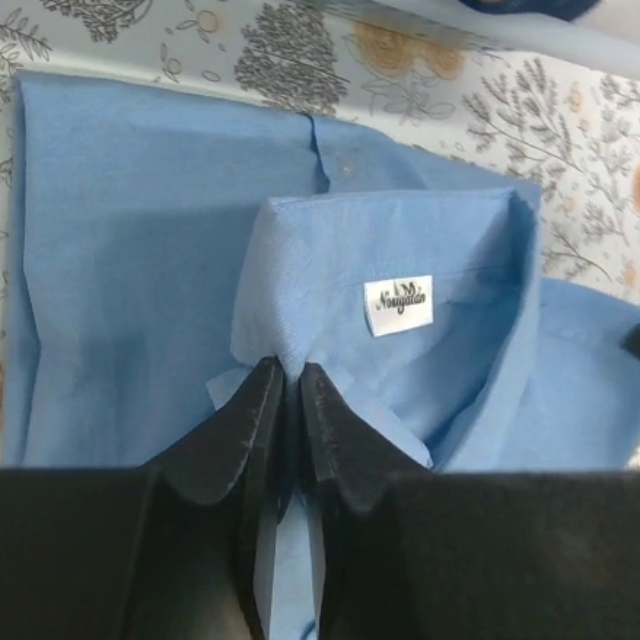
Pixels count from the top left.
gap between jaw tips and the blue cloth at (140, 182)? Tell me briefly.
Close to 118 millimetres.
